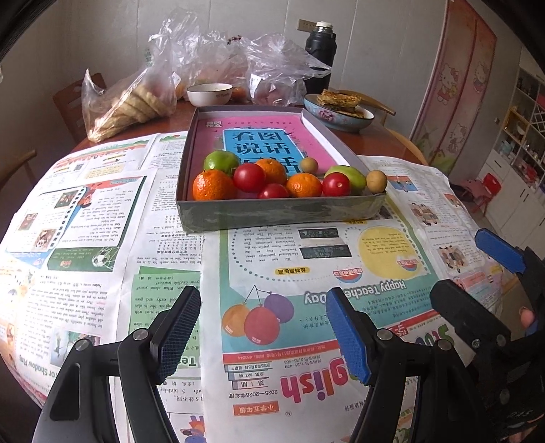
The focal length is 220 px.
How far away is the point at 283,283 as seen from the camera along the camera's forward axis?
181mm

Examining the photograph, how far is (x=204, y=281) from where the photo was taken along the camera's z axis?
0.172m

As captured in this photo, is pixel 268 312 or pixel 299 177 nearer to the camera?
pixel 268 312

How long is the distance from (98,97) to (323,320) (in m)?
0.541

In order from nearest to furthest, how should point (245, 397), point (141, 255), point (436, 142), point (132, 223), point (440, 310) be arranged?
point (440, 310)
point (245, 397)
point (141, 255)
point (132, 223)
point (436, 142)

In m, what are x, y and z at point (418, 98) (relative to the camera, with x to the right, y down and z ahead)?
(1.106, -0.941, 1.205)

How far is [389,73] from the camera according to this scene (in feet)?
3.529

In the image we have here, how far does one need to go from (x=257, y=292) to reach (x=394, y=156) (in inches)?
17.55

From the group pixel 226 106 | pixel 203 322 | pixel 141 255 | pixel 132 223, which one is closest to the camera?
pixel 203 322

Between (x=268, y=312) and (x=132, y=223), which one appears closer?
(x=268, y=312)

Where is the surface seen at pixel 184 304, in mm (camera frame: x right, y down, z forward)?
(-41, 38, 91)

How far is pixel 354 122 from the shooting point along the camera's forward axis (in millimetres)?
439

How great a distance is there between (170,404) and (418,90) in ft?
6.318

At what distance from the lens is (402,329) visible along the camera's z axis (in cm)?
15.6

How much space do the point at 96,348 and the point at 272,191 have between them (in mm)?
182

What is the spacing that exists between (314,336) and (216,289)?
8.6 cm

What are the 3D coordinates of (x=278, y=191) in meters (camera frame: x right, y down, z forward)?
(0.006, -0.028, 0.207)

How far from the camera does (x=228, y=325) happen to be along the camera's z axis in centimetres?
14.9

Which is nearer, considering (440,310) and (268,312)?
(440,310)

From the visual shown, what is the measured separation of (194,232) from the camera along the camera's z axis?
0.210 m

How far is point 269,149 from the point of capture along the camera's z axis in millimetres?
326

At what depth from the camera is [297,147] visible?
34.3 cm

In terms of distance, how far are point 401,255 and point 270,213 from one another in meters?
0.157
